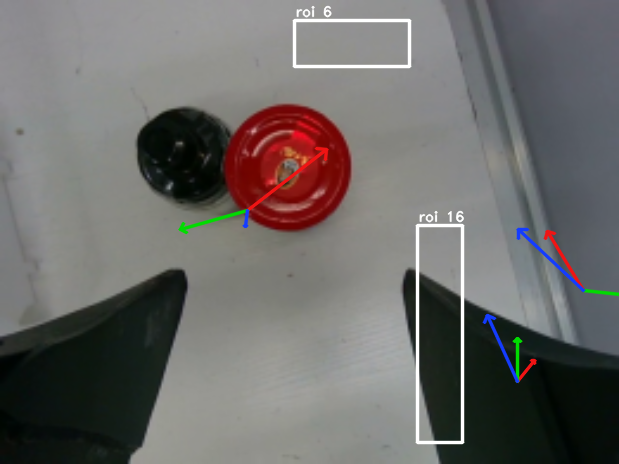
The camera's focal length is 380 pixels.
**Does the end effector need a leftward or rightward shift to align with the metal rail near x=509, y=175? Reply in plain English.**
In the photo, the metal rail near x=509, y=175 is found to the right of the gripper.

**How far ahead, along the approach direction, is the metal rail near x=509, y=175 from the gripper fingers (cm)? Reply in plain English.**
Ignoring sideways offset, the metal rail near x=509, y=175 is ahead of the fingertips along the gripper's axis by 18.4 cm.

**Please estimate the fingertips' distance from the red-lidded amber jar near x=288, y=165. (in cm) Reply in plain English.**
The red-lidded amber jar near x=288, y=165 sits 7.2 cm from the gripper's fingertips.

